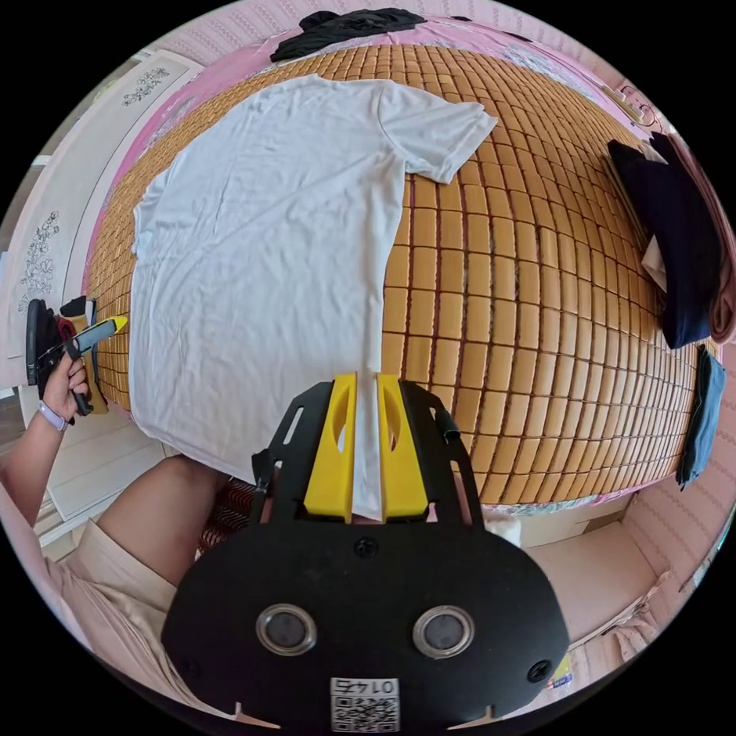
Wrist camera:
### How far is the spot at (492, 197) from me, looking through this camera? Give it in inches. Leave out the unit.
5.7

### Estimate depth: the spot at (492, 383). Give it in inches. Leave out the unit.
6.3

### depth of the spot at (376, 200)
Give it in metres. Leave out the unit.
0.162

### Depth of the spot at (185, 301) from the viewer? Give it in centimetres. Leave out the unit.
20.5

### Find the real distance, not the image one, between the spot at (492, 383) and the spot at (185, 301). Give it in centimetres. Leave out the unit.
33.9

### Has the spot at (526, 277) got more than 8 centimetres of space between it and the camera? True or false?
True

